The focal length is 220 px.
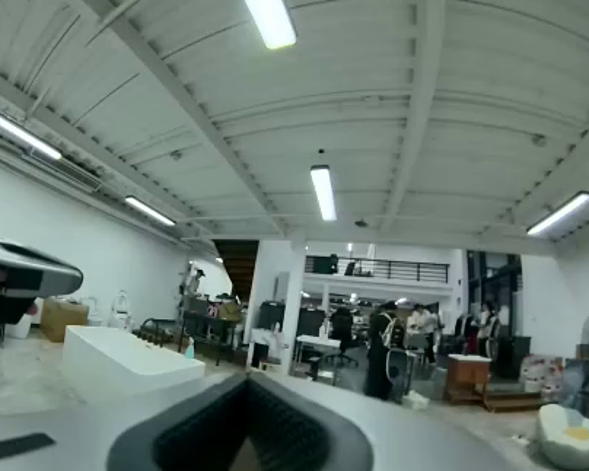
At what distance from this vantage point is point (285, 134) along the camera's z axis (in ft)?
7.145

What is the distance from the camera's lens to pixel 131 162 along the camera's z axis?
2618 mm

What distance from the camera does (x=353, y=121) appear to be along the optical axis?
1.931 metres

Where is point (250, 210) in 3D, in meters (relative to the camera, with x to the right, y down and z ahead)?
(-0.808, -0.466, 3.999)

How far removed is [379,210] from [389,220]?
238 millimetres

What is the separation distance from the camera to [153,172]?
288.9 cm

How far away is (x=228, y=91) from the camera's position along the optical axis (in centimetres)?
167.6

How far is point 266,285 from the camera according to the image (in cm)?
486.2

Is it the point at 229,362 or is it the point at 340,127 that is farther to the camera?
the point at 229,362

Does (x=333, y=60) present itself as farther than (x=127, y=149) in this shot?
No

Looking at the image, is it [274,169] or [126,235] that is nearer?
[274,169]

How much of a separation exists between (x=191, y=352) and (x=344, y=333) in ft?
11.232

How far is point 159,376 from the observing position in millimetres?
1172

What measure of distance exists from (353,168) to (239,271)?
3.756 metres

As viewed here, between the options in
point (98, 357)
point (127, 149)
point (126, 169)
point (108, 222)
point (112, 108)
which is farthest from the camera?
point (108, 222)

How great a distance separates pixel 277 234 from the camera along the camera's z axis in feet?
14.872

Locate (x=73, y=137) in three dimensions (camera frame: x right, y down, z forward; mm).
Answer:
(-2665, -1345, 1826)

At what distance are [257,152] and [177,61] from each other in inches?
50.15

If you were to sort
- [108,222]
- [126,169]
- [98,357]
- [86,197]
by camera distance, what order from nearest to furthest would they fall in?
[98,357]
[126,169]
[86,197]
[108,222]

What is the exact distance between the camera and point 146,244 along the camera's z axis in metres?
4.548

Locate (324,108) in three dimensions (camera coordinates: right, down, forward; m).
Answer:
(0.285, -1.097, 1.827)

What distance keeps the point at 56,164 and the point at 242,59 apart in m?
3.419

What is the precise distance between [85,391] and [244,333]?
3276 mm
